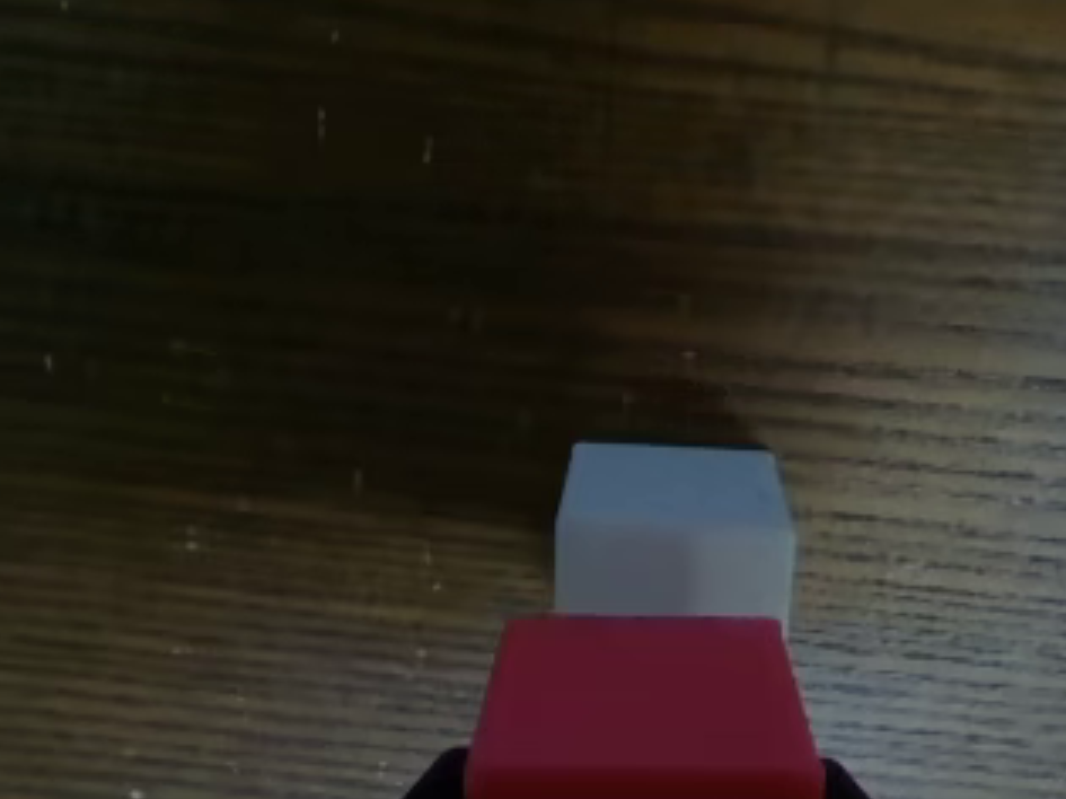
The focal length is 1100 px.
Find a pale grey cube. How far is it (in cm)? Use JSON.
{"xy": [675, 533], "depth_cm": 11.7}
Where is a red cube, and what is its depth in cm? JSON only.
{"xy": [648, 773], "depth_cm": 7.7}
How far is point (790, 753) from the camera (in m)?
0.080
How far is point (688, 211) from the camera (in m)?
0.134
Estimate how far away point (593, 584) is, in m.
0.115
